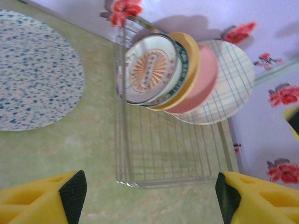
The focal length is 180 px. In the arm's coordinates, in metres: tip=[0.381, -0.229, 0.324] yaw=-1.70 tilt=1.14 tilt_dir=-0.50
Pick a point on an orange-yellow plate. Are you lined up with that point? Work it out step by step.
Orange-yellow plate: at (191, 56)
Where the gripper would land if lowered straight down: (42, 196)
Error right in the image ≈ 0.188 m
Error up in the image ≈ 0.282 m
Image right, in the arm's axes = (cos(yaw), sin(yaw)) = (cos(-1.70), sin(-1.70)) = (-0.129, -0.992)
Image up, in the arm's axes = (-sin(yaw), cos(yaw)) = (0.992, -0.129)
Move = error right * image right + error up * image up = 0.188 * (-0.129, -0.992) + 0.282 * (0.992, -0.129) = (0.255, -0.223) m
Goal = tip + move = (0.381, -0.229) + (0.255, -0.223) = (0.636, -0.452) m
Length of the move = sqrt(0.255^2 + (-0.223)^2) = 0.339 m
Lined up (within 0.02 m)? 0.339 >= 0.02, so no
